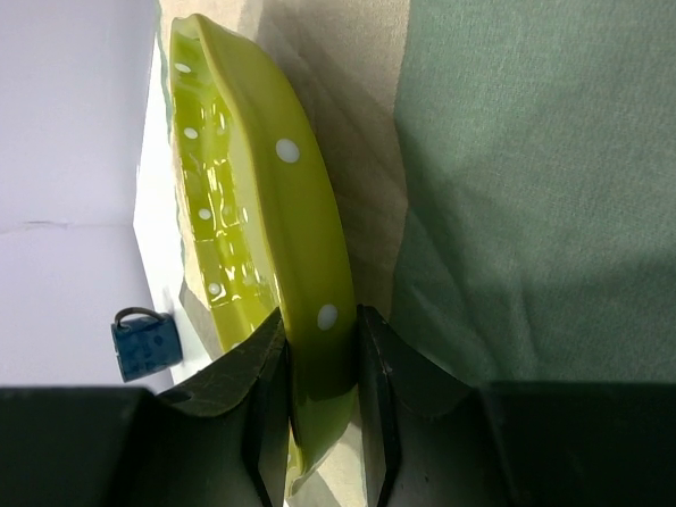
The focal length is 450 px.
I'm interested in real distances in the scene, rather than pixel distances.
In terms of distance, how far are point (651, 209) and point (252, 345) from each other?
8.5 centimetres

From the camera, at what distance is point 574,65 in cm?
8.8

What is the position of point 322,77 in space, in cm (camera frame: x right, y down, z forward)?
(-0.6, -6.6, 16.6)

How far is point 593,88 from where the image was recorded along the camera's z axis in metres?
0.086

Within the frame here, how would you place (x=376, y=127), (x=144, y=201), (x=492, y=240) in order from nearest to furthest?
(x=492, y=240) < (x=376, y=127) < (x=144, y=201)

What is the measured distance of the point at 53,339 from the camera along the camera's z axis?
0.802 m

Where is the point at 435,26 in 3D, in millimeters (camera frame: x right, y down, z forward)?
(25, -58, 115)

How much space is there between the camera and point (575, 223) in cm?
9.5

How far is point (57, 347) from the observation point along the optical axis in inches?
31.50

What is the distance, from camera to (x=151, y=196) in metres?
0.609

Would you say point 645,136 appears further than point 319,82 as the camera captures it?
No

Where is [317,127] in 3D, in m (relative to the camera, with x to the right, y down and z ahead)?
(-0.008, -0.050, 0.176)

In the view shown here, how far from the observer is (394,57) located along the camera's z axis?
0.425 ft

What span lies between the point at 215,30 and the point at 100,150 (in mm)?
619

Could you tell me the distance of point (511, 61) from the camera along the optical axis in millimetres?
99

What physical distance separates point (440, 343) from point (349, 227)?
0.057 meters

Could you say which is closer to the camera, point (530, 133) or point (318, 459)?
point (530, 133)

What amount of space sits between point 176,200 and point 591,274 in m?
0.418

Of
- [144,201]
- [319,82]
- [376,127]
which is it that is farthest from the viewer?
[144,201]

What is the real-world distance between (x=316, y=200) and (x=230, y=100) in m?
0.037

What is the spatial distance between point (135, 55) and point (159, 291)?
1.260 ft

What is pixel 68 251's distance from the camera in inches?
33.47

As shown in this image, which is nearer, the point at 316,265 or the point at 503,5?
the point at 503,5
